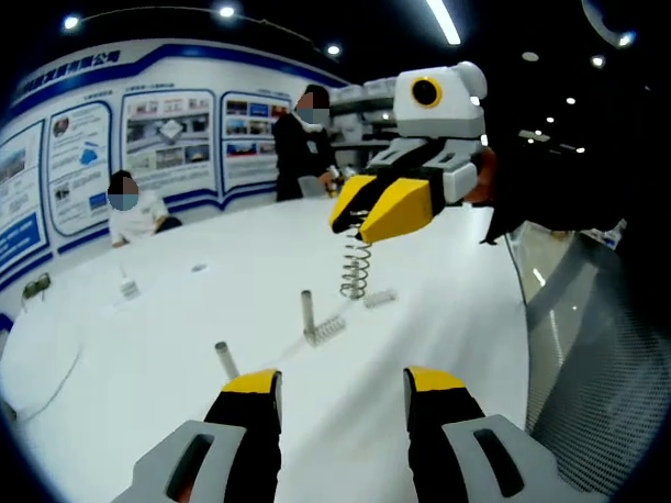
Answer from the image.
<question>Estimate the camera's range to the loose spring near (330,326). I need it in millimetres. Answer in a sentence.</question>
<answer>Seen from the camera, the loose spring near (330,326) lies at a depth of 280 mm.</answer>
<question>Estimate the camera's range to the spot at (495,258). I need it in millimetres. Answer in a sentence.</question>
<answer>Seen from the camera, the spot at (495,258) lies at a depth of 479 mm.</answer>
<question>Estimate the camera's range to the spot at (301,74). I need it in millimetres. Answer in a sentence.</question>
<answer>Seen from the camera, the spot at (301,74) lies at a depth of 2398 mm.</answer>
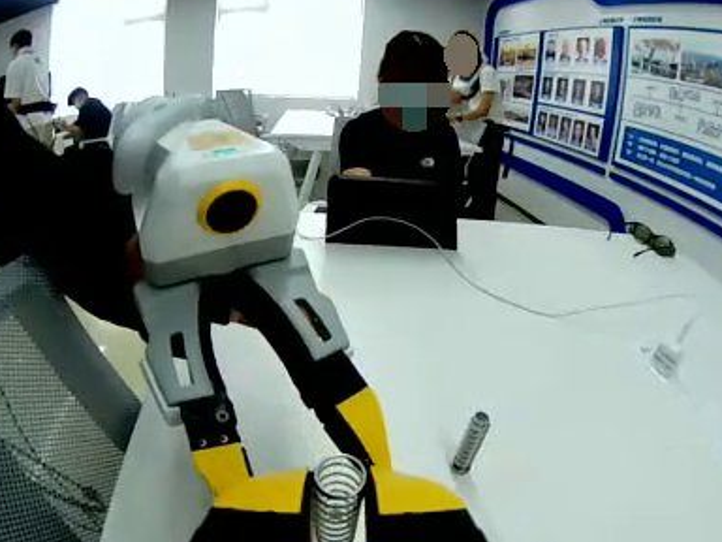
<question>Estimate the camera's range to the spot at (121,55). I need it in millimetres. Answer in a sentence.</question>
<answer>Seen from the camera, the spot at (121,55) lies at a depth of 3552 mm.</answer>
<question>Estimate the camera's range to the spot at (294,47). I need it in millimetres. Answer in a sentence.</question>
<answer>Seen from the camera, the spot at (294,47) lies at a depth of 3945 mm.</answer>
<question>Estimate the camera's range to the spot at (83,6). I need it in millimetres. Answer in a sentence.</question>
<answer>Seen from the camera, the spot at (83,6) lies at a depth of 3134 mm.</answer>
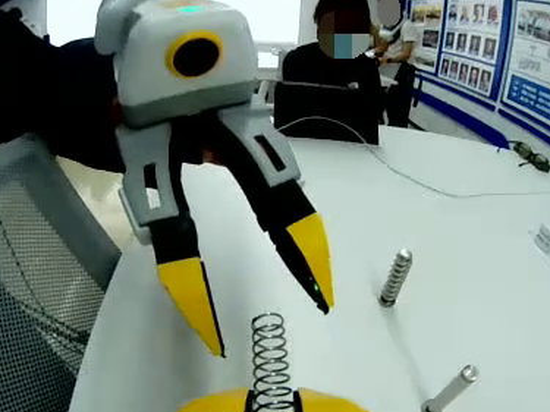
<question>Estimate the camera's range to the spot at (404,184). I need it in millimetres. Answer in a sentence.</question>
<answer>Seen from the camera, the spot at (404,184) lies at a depth of 475 mm.</answer>
<question>Estimate the camera's range to the spot at (492,409). I need it in millimetres. Answer in a sentence.</question>
<answer>Seen from the camera, the spot at (492,409) lies at a depth of 156 mm.</answer>
<question>Estimate the camera's range to the spot at (310,273). I need it in millimetres. Answer in a sentence.</question>
<answer>Seen from the camera, the spot at (310,273) lies at a depth of 146 mm.</answer>
